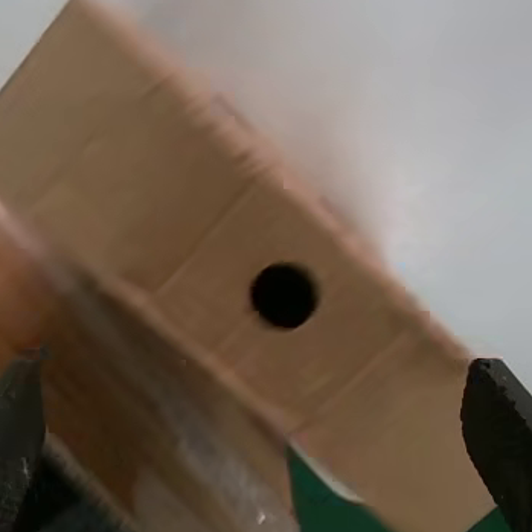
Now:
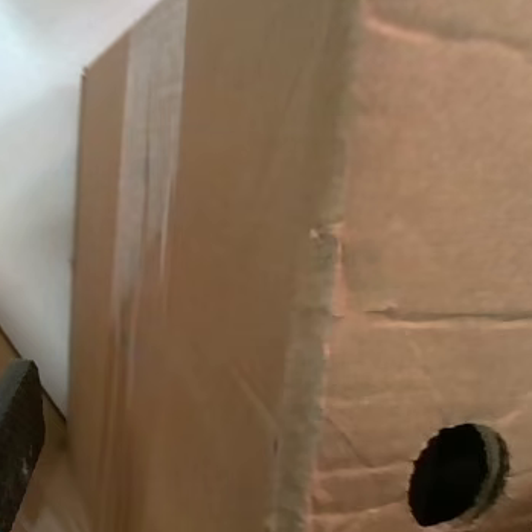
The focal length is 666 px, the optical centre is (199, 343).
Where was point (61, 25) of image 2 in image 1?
out of view
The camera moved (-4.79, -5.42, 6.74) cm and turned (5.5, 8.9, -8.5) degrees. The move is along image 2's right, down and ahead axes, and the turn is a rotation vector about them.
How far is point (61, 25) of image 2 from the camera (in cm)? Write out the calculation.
In image 1: out of view, so can't triangulate
Estimated depth ≈ 26.1 cm
